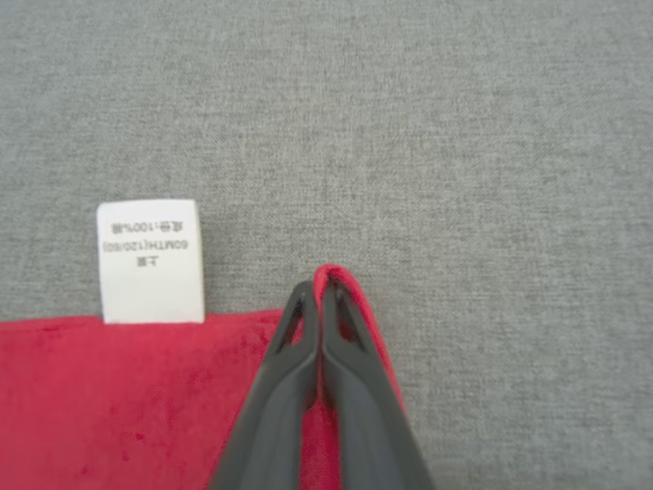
Judging by eye, the white care label @ column 151, row 261 is 99mm from the camera.
In this image, the depth of the point at column 301, row 269 is roughly 113mm.
Looking through the camera, the point at column 519, row 337 is about 108mm away.
The camera is separated from the point at column 11, row 12 by 157mm.
The depth of the point at column 176, row 154 is 126mm.
The distance from the camera to the point at column 649, row 125 comes out to 130mm.
The point at column 264, row 416 is at a depth of 65mm.
